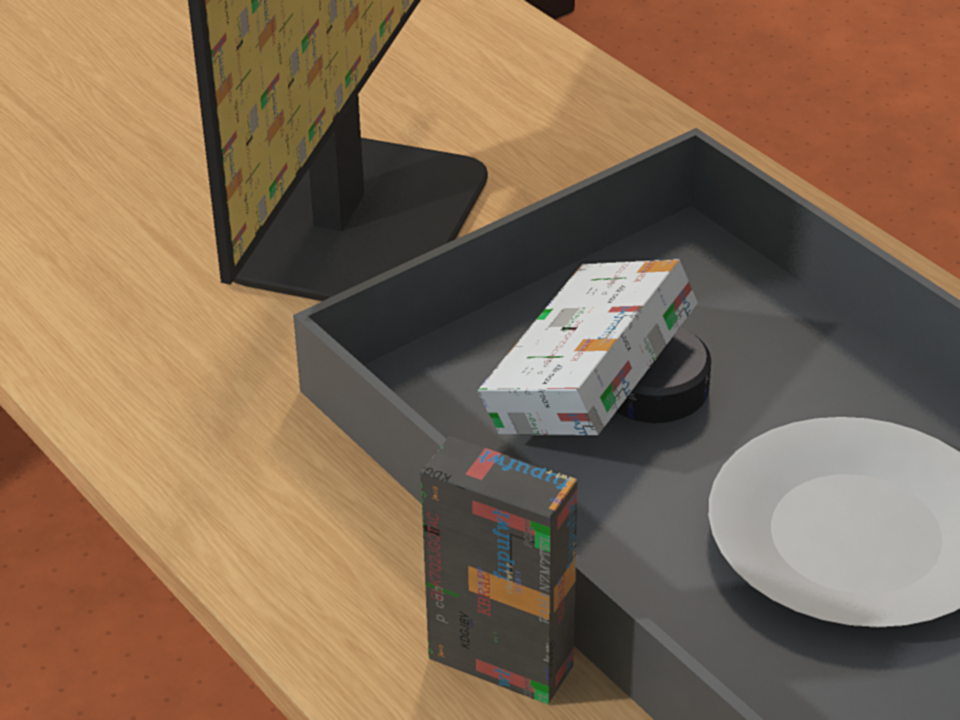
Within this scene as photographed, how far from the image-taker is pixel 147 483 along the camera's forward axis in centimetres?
154.5

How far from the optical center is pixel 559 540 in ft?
4.258

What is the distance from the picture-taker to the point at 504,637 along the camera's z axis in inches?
53.46

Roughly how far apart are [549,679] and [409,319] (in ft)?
1.251

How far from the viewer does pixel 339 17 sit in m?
1.628

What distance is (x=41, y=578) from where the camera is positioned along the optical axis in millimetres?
2317

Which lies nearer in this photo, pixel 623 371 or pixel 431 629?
pixel 431 629

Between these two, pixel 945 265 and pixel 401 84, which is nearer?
pixel 401 84

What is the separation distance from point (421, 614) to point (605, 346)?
0.234 meters

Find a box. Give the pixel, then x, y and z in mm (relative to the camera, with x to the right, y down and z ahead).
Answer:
(499, 567), at (12, 129, 1319)

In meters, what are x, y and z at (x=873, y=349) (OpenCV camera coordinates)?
(0.306, -0.008, 1.646)

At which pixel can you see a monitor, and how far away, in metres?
(301,111), 1.587 metres

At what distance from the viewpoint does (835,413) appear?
1.589 m

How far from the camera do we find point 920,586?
144.2 cm

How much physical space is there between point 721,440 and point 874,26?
5.741ft

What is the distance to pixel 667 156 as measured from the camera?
1740mm

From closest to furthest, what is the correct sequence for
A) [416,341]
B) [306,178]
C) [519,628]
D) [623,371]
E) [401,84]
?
[519,628] → [623,371] → [416,341] → [306,178] → [401,84]

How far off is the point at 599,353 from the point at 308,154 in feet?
0.945

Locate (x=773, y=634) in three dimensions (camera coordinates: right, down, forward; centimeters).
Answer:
(19.7, 18.4, 141.9)
